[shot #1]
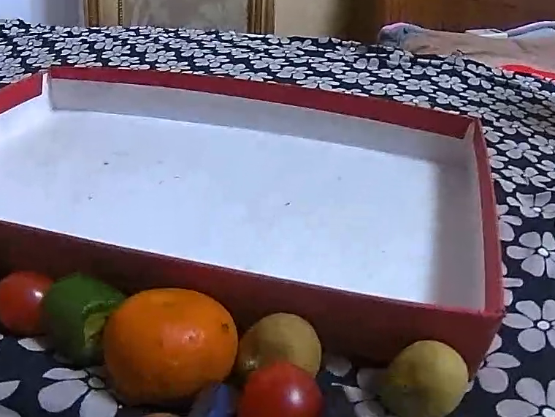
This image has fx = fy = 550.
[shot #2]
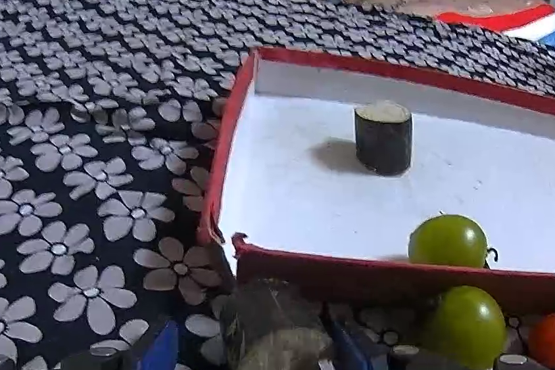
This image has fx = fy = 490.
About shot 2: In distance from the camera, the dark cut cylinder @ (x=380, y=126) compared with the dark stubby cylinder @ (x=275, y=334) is farther.
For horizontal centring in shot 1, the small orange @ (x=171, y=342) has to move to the right.
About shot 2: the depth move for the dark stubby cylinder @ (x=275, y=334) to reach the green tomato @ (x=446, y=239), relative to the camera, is farther
